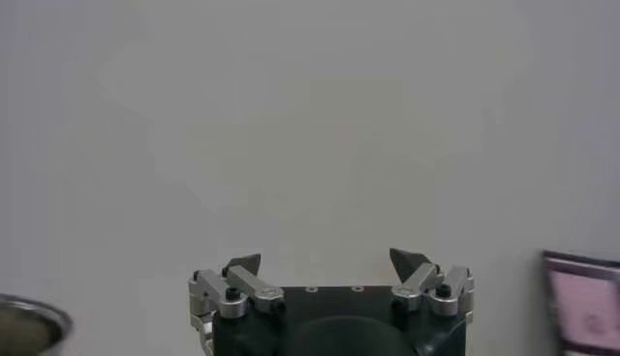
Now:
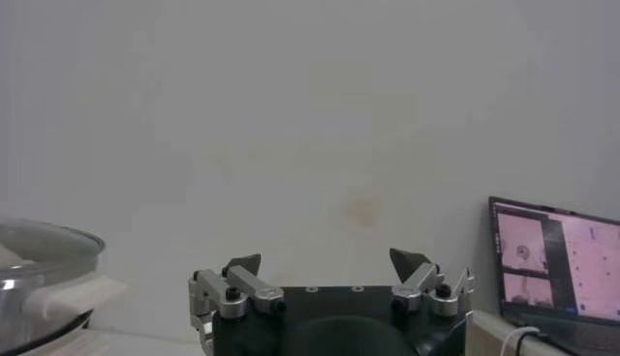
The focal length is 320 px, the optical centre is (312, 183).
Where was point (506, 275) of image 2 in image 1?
[573, 354]
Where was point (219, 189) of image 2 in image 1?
[226, 244]
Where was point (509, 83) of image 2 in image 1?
[554, 116]
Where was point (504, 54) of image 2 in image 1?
[545, 83]
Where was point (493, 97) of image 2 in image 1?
[536, 132]
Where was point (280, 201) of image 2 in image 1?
[292, 258]
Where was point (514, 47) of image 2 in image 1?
[557, 75]
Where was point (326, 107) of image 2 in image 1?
[341, 153]
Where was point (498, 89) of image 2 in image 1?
[541, 123]
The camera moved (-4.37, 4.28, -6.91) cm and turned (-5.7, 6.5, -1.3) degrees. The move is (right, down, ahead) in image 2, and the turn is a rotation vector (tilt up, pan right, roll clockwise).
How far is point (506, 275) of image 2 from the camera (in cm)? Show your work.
Match in image 1: (573, 354)
Lens distortion: small
Without the rotation = (573, 354) rotated by (5.7, -6.5, 1.3) degrees = (505, 309)
Parallax in y = 309 - 275 = 34 px
Pixels from centre = 309 - 183 = 126 px
Depth = (focal length · move down - pixels from centre · move ahead) / parallax = (320 · 4.28 - 126 · (-6.91)) / 34 = (1369.6 - (-870.66)) / 34 = 2240.26 / 34 = 65.9 cm
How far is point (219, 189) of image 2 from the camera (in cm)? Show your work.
Match in image 1: (226, 244)
Lens distortion: small
Without the rotation = (226, 244) rotated by (5.7, -6.5, 1.3) degrees = (186, 211)
Parallax in x = 186 - 219 = -33 px
Pixels from centre = 186 - 312 = -126 px
Depth = (focal length · move right - pixels from centre · move ahead) / parallax = (320 · (-4.37) - (-126) · (-6.91)) / (-33) = (-1398.4 - 870.66) / (-33) = -2269.06 / (-33) = 68.8 cm
